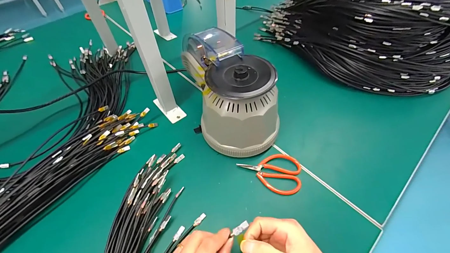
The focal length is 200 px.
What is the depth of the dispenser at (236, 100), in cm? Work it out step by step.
Opposite edges: (214, 27), (250, 157)
Physical size ≈ 24.7 cm
Size in the image = √((250 − 214)² + (157 − 27)²) = 135 px
Depth = focal length × physical size / size in the image = 200 × 24.7 / 135 = 36.6 cm
